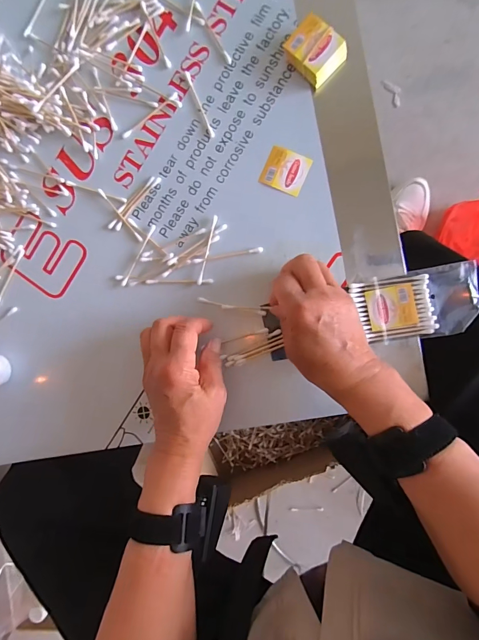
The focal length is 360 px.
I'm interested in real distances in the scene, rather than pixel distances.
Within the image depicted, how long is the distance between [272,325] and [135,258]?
16.4 centimetres

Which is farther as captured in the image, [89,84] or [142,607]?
[89,84]

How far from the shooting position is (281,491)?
0.816 m

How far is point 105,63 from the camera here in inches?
15.14

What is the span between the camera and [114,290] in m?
0.391

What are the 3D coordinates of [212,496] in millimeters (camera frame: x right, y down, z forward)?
(-25, 166, 335)

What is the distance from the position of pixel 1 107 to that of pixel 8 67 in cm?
5.3

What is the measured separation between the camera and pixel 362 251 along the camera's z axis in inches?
13.97

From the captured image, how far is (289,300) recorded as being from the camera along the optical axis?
12.07 inches

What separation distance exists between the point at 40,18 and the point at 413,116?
0.710m

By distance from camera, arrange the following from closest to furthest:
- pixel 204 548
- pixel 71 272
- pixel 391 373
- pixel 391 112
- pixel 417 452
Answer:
pixel 417 452
pixel 391 373
pixel 204 548
pixel 71 272
pixel 391 112

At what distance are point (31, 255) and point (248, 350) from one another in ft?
0.879

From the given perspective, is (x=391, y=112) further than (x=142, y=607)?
Yes

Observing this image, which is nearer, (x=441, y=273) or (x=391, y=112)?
(x=441, y=273)

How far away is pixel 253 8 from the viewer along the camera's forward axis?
365 millimetres

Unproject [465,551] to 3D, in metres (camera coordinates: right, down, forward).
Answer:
(0.150, 0.153, 0.236)

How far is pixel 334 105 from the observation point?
35.4 cm

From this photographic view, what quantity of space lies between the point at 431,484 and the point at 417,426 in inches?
1.55

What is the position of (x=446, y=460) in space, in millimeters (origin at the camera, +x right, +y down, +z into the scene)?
(148, 100, 254)

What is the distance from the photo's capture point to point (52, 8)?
38.8 cm

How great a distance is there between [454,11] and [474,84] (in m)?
0.154

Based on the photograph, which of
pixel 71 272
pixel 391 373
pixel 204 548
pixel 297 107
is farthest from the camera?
pixel 71 272

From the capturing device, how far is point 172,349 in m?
0.316
